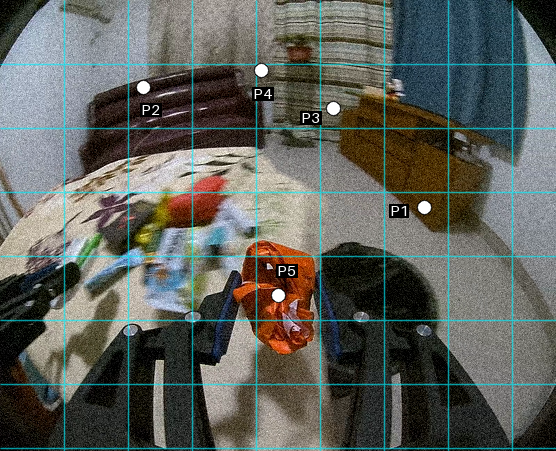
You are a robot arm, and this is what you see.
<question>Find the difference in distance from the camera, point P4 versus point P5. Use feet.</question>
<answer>6.7 ft.</answer>
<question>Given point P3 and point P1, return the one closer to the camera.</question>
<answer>Point P1.</answer>
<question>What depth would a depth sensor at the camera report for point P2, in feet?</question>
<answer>5.4 ft.</answer>
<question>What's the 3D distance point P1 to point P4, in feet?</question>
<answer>7.7 ft.</answer>
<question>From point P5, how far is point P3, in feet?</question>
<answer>8.2 ft.</answer>
